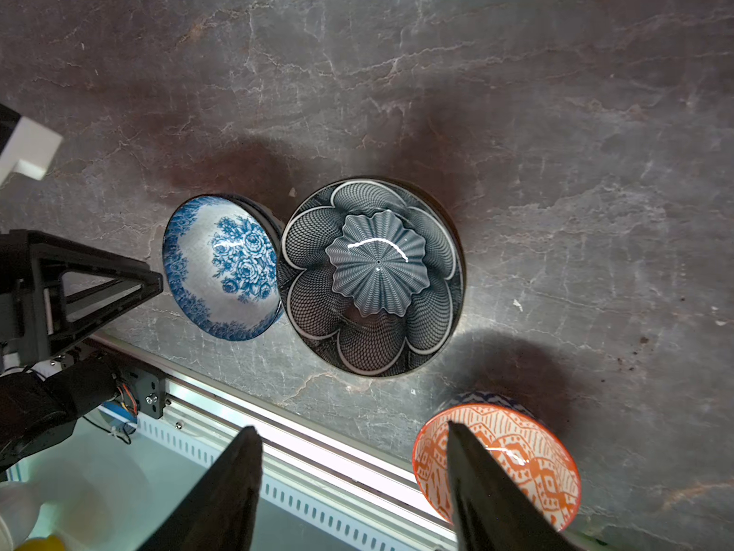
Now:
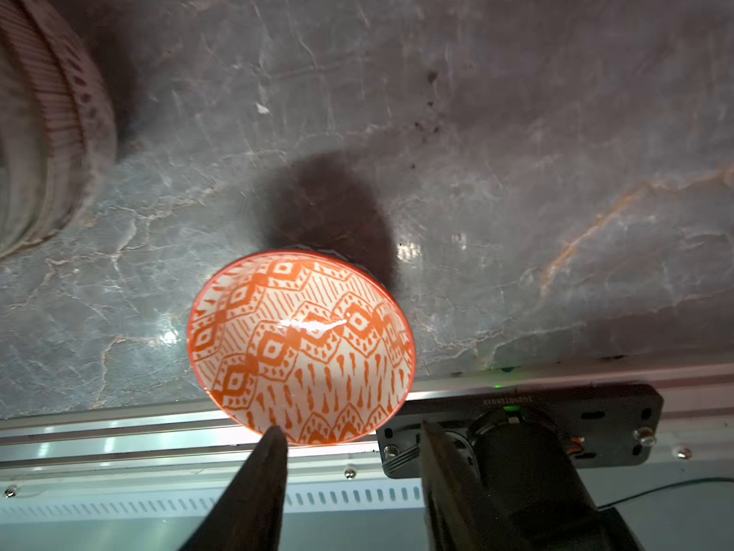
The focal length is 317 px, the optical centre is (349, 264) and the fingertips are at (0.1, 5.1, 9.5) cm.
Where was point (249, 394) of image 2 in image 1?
[428, 470]
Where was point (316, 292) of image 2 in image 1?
[492, 421]
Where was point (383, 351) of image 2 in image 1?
[532, 490]
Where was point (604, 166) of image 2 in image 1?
out of view
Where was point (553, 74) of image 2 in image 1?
out of view
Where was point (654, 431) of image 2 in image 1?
out of view
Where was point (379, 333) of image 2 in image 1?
[533, 475]
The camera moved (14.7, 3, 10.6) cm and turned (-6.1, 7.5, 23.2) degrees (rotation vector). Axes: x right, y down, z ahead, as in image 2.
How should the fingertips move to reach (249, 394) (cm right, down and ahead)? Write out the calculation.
Same point in image 1: (428, 470)
Lens distortion: small
Corrected for the turn = (428, 470) rotated by (6.1, -7.5, -23.2) degrees = (444, 385)
Parallax in x = 444 − 249 = 195 px
Pixels from centre = 444 − 349 = 95 px
Depth = (focal length × move right − pixels from centre × move ahead) / parallax = (317 × 14.7 − 95 × 10.6) / 195 = (4659.9 − 1007) / 195 = 3652.9 / 195 = 18.7 cm
Right of the camera ≈ -5.9 cm
Down from the camera ≈ 7.2 cm
Offset = (right, down, depth) − fingertips = (-5.9, 7.2, 18.7) − (0.1, 5.1, 9.5) = (-6.0, 2.1, 9.2) cm
Between the fingers? no
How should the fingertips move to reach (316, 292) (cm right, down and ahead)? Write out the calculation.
Same point in image 1: (492, 421)
Lens distortion: small
Corrected for the turn = (492, 421) rotated by (6.1, -7.5, -23.2) degrees = (480, 320)
Parallax in x = 480 − 316 = 164 px
Pixels from centre = 480 − 349 = 131 px
Depth = (focal length × move right − pixels from centre × move ahead) / parallax = (317 × 14.7 − 131 × 10.6) / 164 = (4659.9 − 1388.6) / 164 = 3271.3 / 164 = 19.9 cm
Right of the camera ≈ -2.1 cm
Down from the camera ≈ 1.6 cm
Offset = (right, down, depth) − fingertips = (-2.1, 1.6, 19.9) − (0.1, 5.1, 9.5) = (-2.2, -3.5, 10.4) cm
Between the fingers? no
